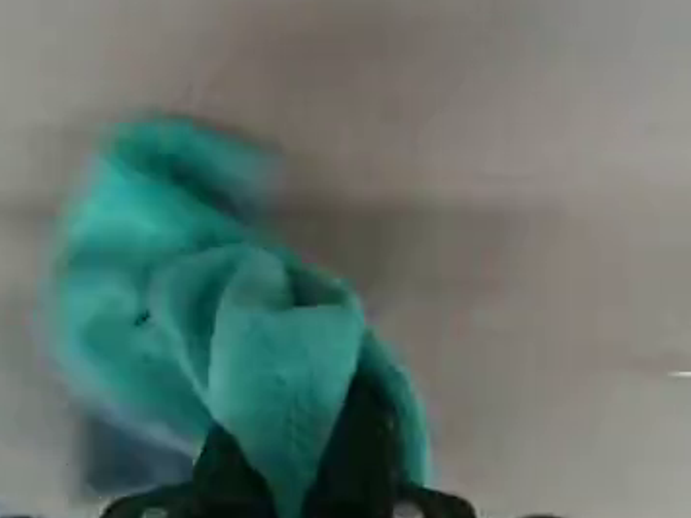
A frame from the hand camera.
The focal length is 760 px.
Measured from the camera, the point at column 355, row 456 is 12.2 centimetres away.
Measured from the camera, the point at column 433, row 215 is 20.1 centimetres away.
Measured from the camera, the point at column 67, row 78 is 17.6 centimetres away.
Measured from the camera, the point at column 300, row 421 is 12.5 centimetres away.
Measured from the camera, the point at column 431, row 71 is 17.7 centimetres away.
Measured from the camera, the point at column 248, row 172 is 19.1 centimetres away.
